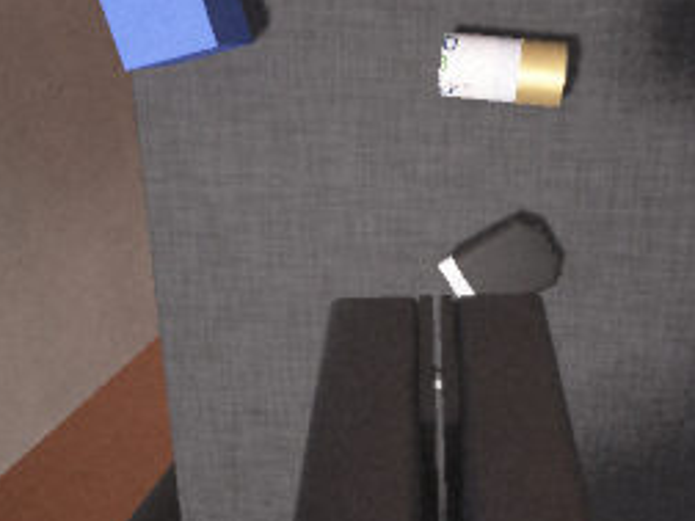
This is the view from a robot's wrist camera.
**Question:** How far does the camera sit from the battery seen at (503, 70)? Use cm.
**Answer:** Estimated at 26.3 cm.

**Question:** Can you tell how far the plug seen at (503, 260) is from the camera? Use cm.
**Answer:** It's roughly 30.2 cm from the lens.

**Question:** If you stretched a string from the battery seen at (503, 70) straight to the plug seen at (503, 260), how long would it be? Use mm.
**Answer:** They're about 86 mm apart.

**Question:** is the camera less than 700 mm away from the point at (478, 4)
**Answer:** yes

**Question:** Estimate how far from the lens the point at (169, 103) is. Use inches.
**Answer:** Estimated at 12.9 in.

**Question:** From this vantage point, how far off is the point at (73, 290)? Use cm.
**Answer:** That's 74.4 cm.

